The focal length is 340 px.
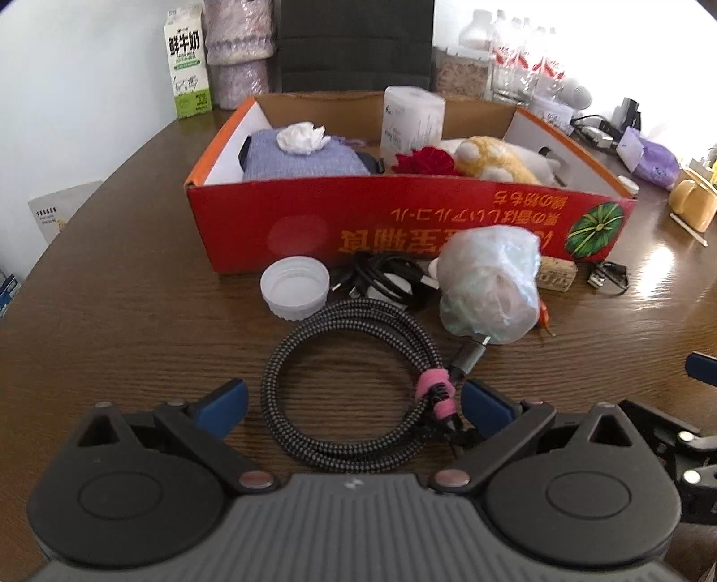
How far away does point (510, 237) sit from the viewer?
15.6cm

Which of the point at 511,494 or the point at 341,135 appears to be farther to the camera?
the point at 341,135

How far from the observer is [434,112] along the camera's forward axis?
262mm

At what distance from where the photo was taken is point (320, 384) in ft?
0.557

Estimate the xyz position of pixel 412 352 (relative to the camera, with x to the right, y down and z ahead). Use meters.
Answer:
(0.028, 0.026, 0.158)

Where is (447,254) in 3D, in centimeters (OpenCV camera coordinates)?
(4.9, -2.4, 17.1)

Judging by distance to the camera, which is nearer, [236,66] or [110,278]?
[110,278]

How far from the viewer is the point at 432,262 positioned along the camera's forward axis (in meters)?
0.214

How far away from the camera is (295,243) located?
0.201m

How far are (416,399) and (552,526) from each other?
0.104m

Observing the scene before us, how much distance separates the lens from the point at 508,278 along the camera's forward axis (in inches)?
5.66

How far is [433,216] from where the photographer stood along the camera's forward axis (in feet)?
0.635

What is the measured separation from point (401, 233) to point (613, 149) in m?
0.677

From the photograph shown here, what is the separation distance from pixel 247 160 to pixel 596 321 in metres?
0.303

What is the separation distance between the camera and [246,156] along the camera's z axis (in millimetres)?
257

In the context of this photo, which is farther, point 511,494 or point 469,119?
point 469,119

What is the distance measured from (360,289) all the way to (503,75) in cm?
57.6
